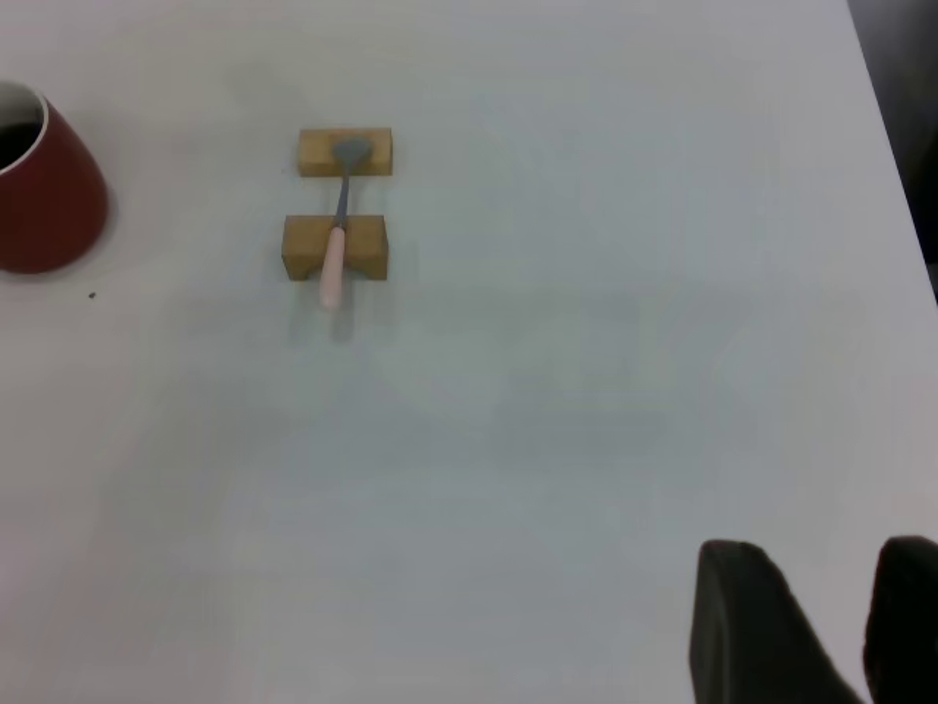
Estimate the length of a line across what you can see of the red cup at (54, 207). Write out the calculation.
Actual size ≈ 9.9 cm
Edge pixels: (54, 107), (54, 269)
Apparent size = 269 - 107 = 162 px
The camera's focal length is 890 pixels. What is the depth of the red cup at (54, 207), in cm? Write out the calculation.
Distance from the camera = focal length · actual size / apparent size = 890 · 9.9 / 162 = 54.4 cm
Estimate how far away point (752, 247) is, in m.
0.57
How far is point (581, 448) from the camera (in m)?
0.50
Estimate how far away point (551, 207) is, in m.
0.58
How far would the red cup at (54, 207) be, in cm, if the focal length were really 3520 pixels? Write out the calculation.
Distance from the camera = focal length · actual size / apparent size = 3520 · 9.9 / 162 = 215.1 cm
